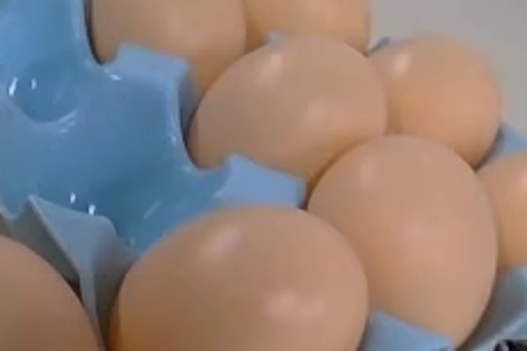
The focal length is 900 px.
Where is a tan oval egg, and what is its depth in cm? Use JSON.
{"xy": [245, 304], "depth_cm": 14.7}
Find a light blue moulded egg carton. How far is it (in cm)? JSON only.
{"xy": [74, 137], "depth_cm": 21.4}
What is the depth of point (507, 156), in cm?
22.0
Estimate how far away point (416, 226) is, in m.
0.18
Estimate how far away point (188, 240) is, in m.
0.16
